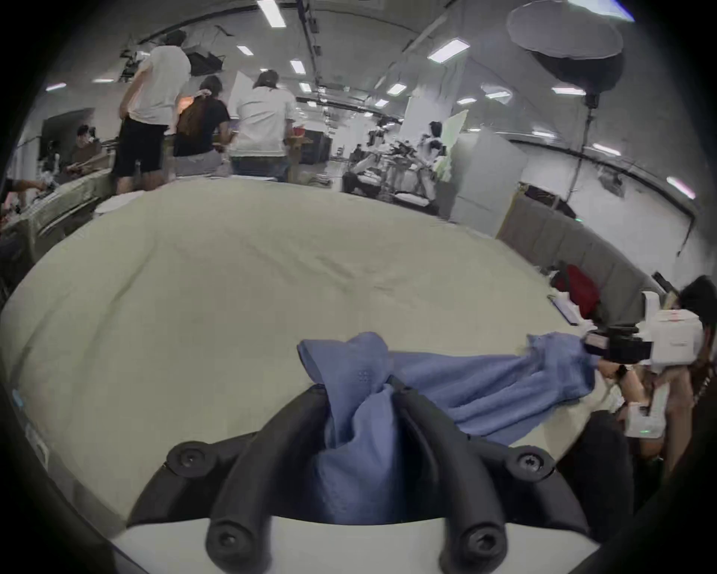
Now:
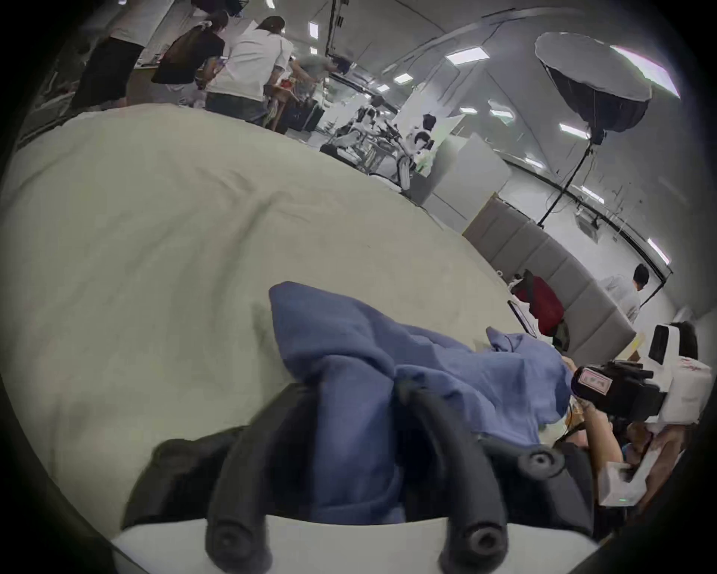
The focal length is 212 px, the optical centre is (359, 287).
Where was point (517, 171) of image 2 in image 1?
[530, 149]
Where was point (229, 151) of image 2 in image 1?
[298, 232]
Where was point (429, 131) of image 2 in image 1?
[439, 138]
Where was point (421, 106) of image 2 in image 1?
[422, 111]
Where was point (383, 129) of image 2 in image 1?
[396, 147]
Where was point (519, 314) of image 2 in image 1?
[559, 306]
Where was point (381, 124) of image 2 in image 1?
[392, 143]
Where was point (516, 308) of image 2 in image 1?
[556, 301]
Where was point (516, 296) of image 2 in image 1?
[556, 288]
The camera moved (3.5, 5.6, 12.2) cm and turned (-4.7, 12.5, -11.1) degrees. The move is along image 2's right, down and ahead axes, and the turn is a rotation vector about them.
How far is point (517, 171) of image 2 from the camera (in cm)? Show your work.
In image 1: (530, 149)
Lens distortion: too large to triangulate
Depth ≈ 555.5 cm
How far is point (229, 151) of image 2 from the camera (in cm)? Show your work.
In image 1: (298, 232)
Lens distortion: too large to triangulate
Depth ≈ 29.6 cm
